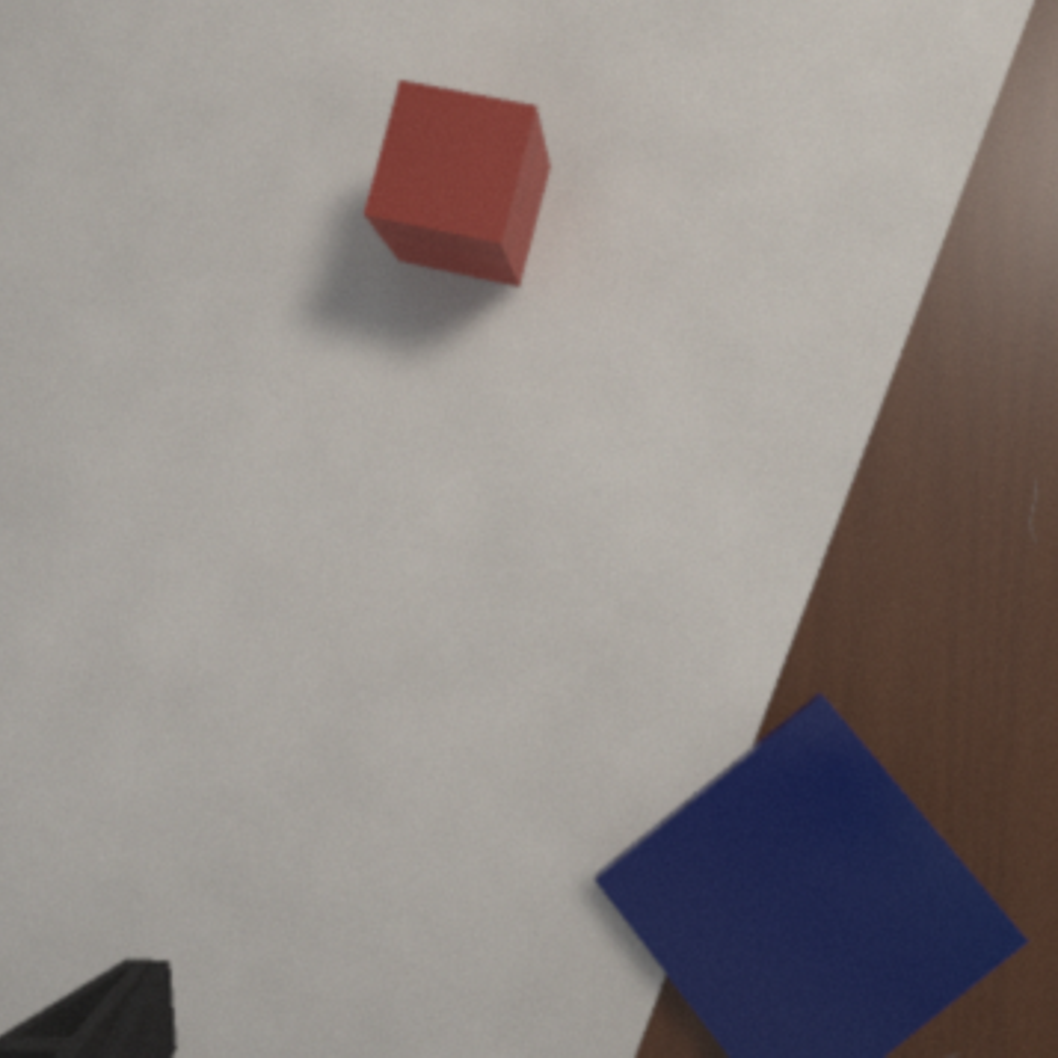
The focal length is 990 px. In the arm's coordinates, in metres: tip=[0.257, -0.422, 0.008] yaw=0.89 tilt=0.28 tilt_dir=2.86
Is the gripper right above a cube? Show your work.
Cube: at (460, 182)
Spot straight below the gripper: (636, 810)
Gap right in the picture: about -0.031 m
Gap up in the picture: about 0.131 m
Picture right, in the arm's axes = (cos(yaw), sin(yaw)) = (cos(0.89), sin(0.89)) = (0.629, 0.777)
Picture up, in the arm's axes = (-sin(yaw), cos(yaw)) = (-0.777, 0.629)
Move = gap right * picture right + gap up * picture up = -0.031 * (0.629, 0.777) + 0.131 * (-0.777, 0.629) = (-0.121, 0.058) m
New position = tip + move = (0.257, -0.422) + (-0.121, 0.058) = (0.136, -0.364) m
Length of the move = sqrt((-0.121)^2 + 0.058^2) = 0.134 m
Lined up (within 0.02 m)? 0.134 >= 0.02, so no
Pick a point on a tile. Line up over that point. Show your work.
Tile: at (807, 899)
Spot straight below the gripper: (636, 810)
Gap right in the picture: about 0.035 m
Gap up in the picture: about -0.016 m
Picture right, in the arm's axes = (cos(yaw), sin(yaw)) = (cos(0.89), sin(0.89)) = (0.629, 0.777)
Picture up, in the arm's axes = (-sin(yaw), cos(yaw)) = (-0.777, 0.629)
Move = gap right * picture right + gap up * picture up = 0.035 * (0.629, 0.777) + (-0.016) * (-0.777, 0.629) = (0.034, 0.017) m
New position = tip + move = (0.257, -0.422) + (0.034, 0.017) = (0.291, -0.405) m
Length of the move = sqrt(0.034^2 + 0.017^2) = 0.038 m
Already lined up (within 0.02 m)? 0.038 >= 0.02, so no
